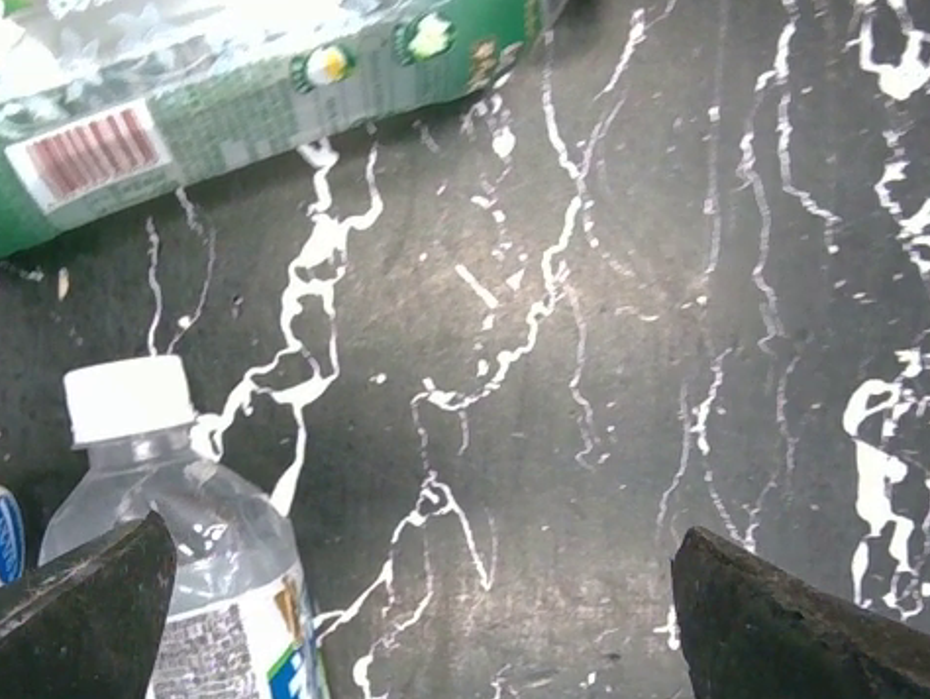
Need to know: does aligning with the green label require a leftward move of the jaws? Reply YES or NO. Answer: YES
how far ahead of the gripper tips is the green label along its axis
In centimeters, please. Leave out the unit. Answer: 9.8
